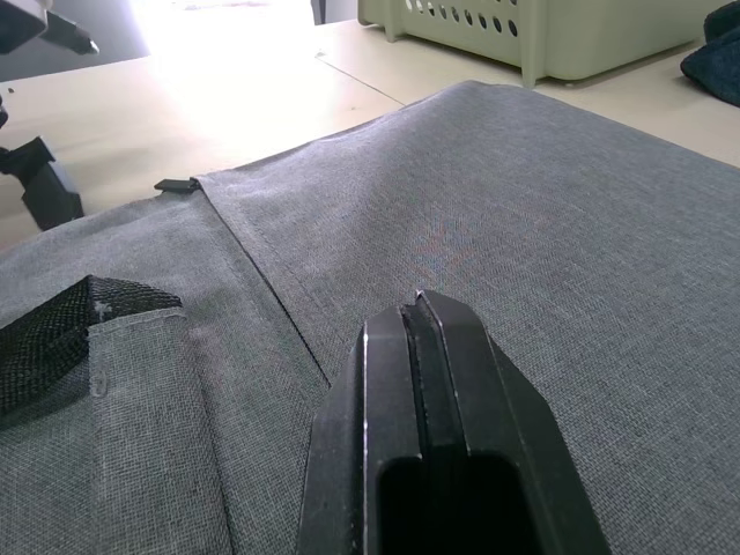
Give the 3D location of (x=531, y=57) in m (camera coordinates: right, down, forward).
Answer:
(0.126, -0.173, 0.354)

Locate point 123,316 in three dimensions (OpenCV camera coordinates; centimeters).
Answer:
(-7.0, 1.1, 12.6)

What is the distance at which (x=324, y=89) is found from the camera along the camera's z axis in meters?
0.415

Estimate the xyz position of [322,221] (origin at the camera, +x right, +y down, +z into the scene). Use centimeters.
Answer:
(-1.9, -2.1, 17.5)

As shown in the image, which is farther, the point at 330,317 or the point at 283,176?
the point at 283,176

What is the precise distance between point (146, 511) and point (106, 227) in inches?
5.88

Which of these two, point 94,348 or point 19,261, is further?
point 19,261

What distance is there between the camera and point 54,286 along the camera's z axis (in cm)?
16.4

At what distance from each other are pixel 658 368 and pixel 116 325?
14.2cm

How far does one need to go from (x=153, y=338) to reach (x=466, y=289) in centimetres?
9.0

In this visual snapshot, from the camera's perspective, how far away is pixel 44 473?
0.102m

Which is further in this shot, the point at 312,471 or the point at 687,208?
the point at 687,208

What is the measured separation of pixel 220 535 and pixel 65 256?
0.146 meters

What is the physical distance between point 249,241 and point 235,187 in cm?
5.4

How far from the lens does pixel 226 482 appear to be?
9.4 cm

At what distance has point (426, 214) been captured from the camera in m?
0.172

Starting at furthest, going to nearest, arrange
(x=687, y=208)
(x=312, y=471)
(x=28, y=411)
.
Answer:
(x=687, y=208)
(x=28, y=411)
(x=312, y=471)

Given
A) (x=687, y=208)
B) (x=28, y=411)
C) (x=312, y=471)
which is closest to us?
(x=312, y=471)

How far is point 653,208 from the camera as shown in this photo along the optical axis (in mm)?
169

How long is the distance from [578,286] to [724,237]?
6.3cm

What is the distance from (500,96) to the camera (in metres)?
0.264

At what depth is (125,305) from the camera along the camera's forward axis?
5.09 inches

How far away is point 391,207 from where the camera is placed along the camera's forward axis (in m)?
0.179
